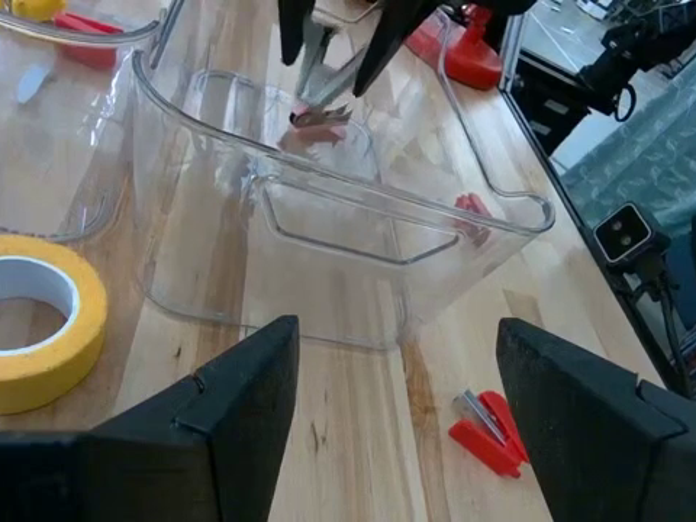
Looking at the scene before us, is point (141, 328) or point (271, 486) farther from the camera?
point (141, 328)

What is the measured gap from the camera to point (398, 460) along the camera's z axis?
0.221 meters

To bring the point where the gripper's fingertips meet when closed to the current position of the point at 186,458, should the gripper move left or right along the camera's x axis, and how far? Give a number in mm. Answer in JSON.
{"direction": "left", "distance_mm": 31}

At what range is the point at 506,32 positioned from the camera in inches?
28.84

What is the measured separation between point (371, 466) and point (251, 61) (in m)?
0.376

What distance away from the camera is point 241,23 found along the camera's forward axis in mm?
490

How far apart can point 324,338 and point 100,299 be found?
4.35 inches

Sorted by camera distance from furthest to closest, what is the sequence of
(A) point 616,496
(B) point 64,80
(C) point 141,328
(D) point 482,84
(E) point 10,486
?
(D) point 482,84 → (B) point 64,80 → (C) point 141,328 → (A) point 616,496 → (E) point 10,486

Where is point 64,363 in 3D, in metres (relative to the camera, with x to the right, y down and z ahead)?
(-0.101, 0.037, 0.168)

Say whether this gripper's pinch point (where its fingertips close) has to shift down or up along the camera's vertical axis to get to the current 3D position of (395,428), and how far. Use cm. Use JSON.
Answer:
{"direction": "down", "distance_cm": 6.3}

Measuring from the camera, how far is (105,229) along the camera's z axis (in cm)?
24.7

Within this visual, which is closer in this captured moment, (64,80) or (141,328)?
(141,328)

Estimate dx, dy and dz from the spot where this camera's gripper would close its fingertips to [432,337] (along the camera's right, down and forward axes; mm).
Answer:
(40, 28, 184)

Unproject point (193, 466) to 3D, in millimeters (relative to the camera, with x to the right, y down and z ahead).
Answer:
(-18, 24, 54)

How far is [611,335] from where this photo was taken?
39.2cm

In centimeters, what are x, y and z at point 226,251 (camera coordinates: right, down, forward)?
(-5.4, -0.4, 21.2)

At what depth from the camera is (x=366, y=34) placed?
0.852ft

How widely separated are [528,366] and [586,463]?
0.070ft

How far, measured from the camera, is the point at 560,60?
0.799 metres

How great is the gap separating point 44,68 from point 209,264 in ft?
0.696

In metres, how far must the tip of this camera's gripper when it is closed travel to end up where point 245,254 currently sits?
0.122

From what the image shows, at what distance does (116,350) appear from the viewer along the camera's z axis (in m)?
0.203

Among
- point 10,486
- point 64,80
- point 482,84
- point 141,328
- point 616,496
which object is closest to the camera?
point 10,486

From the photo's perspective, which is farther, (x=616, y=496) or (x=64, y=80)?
(x=64, y=80)

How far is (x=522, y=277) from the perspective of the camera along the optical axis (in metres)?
0.396

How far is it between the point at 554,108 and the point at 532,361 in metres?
0.809

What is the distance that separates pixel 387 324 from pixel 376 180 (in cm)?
17.0
